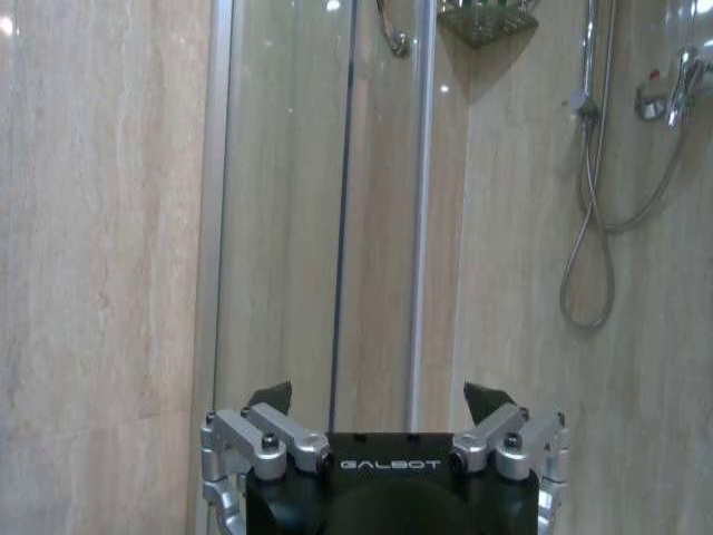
distance camera the shower hose at (x=589, y=234)
Tell me briefly.

95.0 cm, roughly.

So which is further, pixel (x=65, y=68) or pixel (x=538, y=227)? Answer in a sentence.

Pixel (x=538, y=227) is further.

How far into the scene is pixel (x=400, y=394), counting from the camera? Answer in a sentence.

It's about 38.1 cm away.

Looking at this photo, would you say pixel (x=502, y=366) is nearer to the camera than pixel (x=28, y=310)?

no

How far do you reckon pixel (x=400, y=394) is from the shower hose at (x=589, y=234)? Answer in a sentence.

It's about 81.5 cm.

Which one's nearer, pixel (x=138, y=439) or pixel (x=39, y=195)? Answer in a sentence.

It's pixel (x=39, y=195).

How far is pixel (x=65, y=68) located from pixel (x=502, y=366)? Answer in a sentence.

I'd say 112.9 cm.

